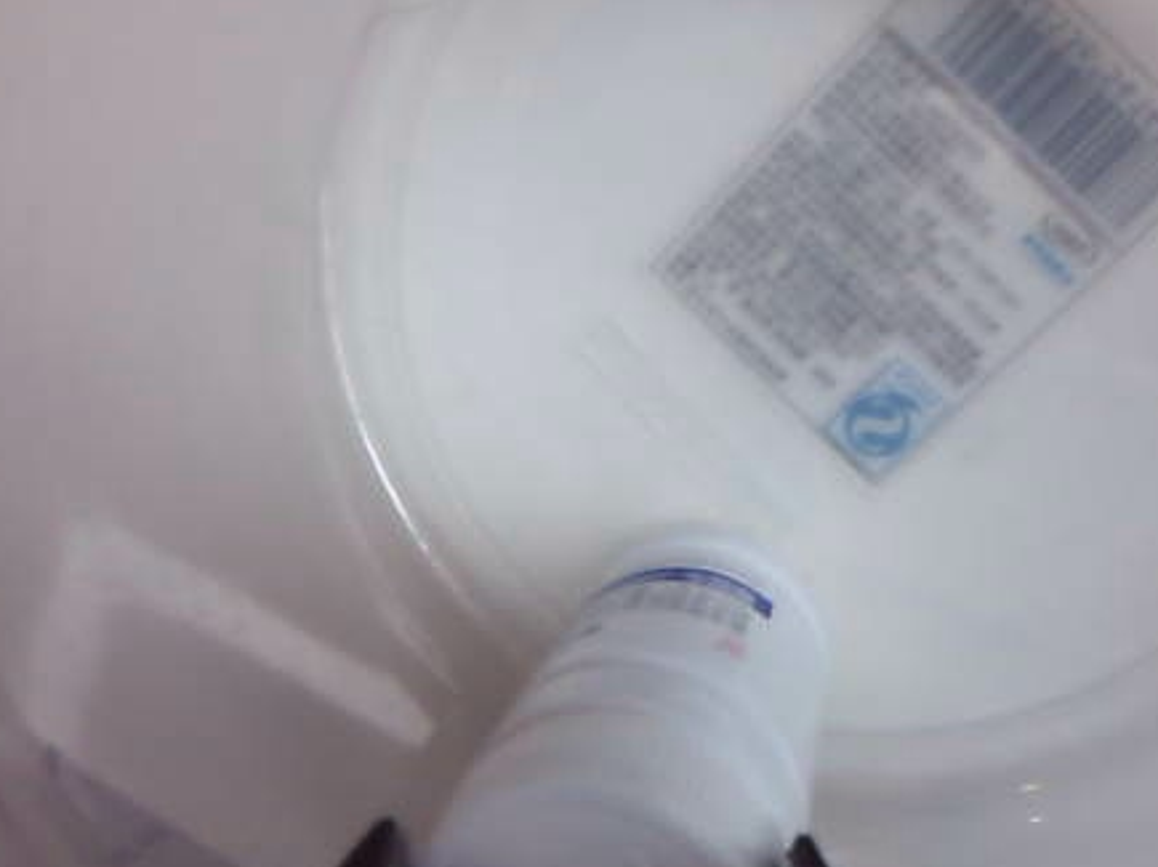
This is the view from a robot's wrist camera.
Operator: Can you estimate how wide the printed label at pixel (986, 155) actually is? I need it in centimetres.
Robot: 4.1 centimetres
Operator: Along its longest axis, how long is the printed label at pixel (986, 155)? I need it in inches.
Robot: 2.3 inches
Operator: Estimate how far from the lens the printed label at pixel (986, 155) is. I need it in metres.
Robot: 0.151 metres
